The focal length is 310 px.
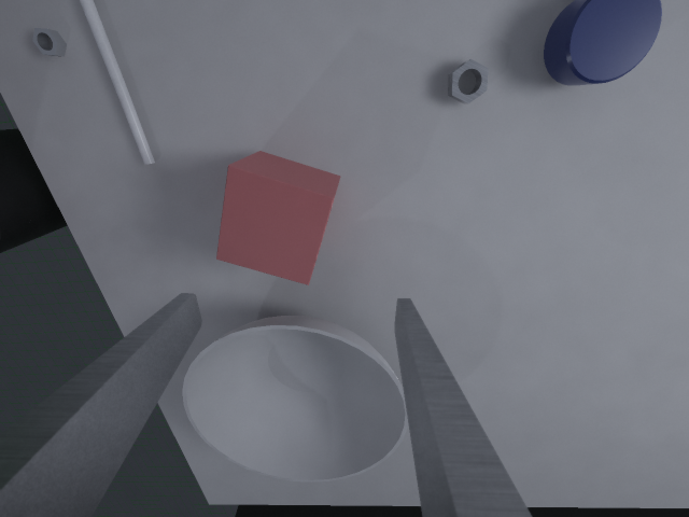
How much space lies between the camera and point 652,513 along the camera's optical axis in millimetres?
453

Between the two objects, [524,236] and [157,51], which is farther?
[524,236]

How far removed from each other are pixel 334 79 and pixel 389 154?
5.6 centimetres

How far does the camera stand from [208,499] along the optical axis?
40.3 centimetres

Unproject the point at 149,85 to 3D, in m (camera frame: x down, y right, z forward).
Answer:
(-0.108, -0.122, 0.196)

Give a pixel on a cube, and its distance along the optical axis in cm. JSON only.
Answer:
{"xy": [275, 215], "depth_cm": 17.0}

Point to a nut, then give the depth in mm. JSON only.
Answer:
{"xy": [479, 81], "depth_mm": 179}

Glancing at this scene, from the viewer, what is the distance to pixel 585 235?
223mm

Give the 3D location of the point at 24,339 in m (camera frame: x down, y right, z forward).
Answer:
(0.386, -1.521, 1.492)

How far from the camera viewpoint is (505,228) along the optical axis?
224 millimetres

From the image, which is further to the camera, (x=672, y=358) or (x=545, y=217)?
(x=672, y=358)

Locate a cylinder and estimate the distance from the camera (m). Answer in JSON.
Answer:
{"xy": [600, 40], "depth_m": 0.154}

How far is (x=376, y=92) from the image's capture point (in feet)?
0.625

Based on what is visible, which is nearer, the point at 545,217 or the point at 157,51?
the point at 157,51

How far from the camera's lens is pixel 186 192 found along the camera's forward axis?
8.85 inches

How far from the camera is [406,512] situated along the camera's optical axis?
0.483 meters

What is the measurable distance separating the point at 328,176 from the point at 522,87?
0.413 feet

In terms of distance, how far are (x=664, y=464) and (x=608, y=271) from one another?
0.262 metres

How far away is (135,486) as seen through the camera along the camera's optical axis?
6.577 feet

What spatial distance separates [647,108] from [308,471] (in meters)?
0.362
